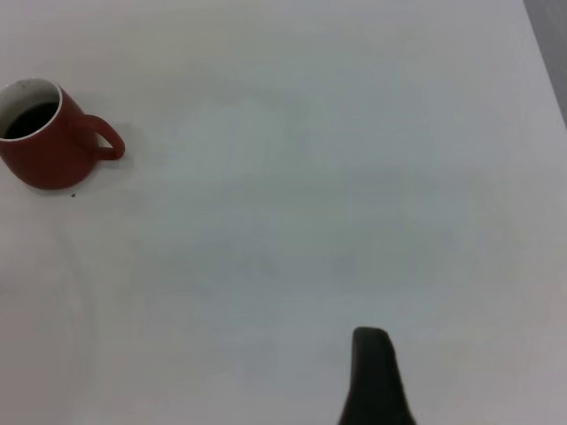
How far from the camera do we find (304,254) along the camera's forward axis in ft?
1.750

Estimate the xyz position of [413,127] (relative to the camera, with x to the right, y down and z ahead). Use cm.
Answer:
(15.1, -10.1, 60.6)

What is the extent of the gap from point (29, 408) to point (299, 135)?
0.378m

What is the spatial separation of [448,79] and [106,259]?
1.428 ft

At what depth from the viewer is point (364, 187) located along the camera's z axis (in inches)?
22.41

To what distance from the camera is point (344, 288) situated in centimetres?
51.3

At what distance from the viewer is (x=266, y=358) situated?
1.584 feet

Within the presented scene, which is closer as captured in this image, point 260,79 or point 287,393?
point 287,393

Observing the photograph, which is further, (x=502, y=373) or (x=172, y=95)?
(x=172, y=95)

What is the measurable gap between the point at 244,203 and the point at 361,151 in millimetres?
142

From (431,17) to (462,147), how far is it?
207mm

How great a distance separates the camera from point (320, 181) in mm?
576

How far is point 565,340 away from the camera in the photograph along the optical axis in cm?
47.9

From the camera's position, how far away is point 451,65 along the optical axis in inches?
25.56

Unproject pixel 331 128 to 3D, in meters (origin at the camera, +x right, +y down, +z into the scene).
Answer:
(0.060, -0.100, 0.610)

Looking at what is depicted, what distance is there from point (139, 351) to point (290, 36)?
427 millimetres

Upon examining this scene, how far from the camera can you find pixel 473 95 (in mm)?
624

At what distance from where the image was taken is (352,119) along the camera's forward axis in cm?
61.5

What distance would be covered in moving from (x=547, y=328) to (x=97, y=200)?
0.458 m

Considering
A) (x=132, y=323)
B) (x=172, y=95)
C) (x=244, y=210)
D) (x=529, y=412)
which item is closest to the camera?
(x=529, y=412)

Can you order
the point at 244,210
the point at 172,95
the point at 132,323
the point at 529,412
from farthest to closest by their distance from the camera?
1. the point at 172,95
2. the point at 244,210
3. the point at 132,323
4. the point at 529,412

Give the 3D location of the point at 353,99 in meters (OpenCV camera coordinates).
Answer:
(0.087, -0.137, 0.631)

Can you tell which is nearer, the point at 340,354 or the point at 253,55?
the point at 340,354
